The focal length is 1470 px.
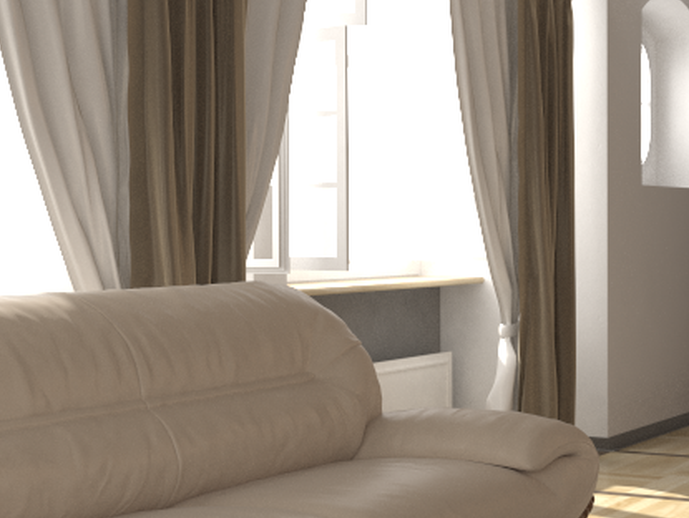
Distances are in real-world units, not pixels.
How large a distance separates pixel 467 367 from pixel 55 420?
4300 millimetres

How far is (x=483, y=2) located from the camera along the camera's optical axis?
6.12 metres

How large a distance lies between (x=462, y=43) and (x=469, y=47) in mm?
121

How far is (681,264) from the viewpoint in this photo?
751 cm

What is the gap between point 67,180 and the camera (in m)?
4.19

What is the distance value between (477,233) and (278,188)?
2.07 meters

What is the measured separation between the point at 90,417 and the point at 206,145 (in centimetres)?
158

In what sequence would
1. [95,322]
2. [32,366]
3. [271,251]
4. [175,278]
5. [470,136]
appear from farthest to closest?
[470,136] → [271,251] → [175,278] → [95,322] → [32,366]

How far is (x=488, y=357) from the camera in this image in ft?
23.3

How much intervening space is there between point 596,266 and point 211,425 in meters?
3.74

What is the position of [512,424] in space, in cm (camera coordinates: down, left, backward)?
(41, -42, -366)

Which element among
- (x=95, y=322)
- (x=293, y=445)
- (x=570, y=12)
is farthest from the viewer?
(x=570, y=12)

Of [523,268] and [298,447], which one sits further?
[523,268]

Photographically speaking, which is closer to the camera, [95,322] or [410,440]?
[95,322]

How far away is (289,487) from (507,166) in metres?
3.25

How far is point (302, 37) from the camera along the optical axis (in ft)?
18.6

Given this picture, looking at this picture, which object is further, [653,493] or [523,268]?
[523,268]

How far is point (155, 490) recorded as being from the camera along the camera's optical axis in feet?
10.4

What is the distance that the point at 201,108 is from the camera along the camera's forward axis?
454 cm

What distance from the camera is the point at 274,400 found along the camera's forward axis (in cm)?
355

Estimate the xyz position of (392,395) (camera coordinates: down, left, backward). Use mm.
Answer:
(619, -219, -6679)

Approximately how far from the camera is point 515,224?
21.1 ft

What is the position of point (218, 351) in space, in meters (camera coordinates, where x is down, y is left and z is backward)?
(0.21, 0.29, -3.49)
